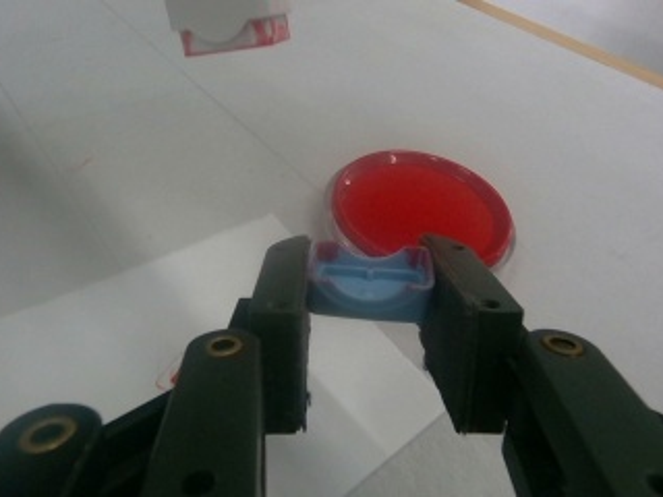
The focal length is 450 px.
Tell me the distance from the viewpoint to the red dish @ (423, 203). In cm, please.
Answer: 19.2 cm
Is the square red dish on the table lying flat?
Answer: It's flat, but round, not square.
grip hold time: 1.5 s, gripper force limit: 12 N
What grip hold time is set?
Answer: 1.5 s
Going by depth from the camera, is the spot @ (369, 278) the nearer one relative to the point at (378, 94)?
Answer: yes
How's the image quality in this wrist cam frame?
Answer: It's a bit soft and grainy, but the main objects are still easy to make out.
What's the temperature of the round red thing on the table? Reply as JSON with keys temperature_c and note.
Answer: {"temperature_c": null, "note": "can't tell temperature from a photo"}
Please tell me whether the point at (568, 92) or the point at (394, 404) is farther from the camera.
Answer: the point at (568, 92)
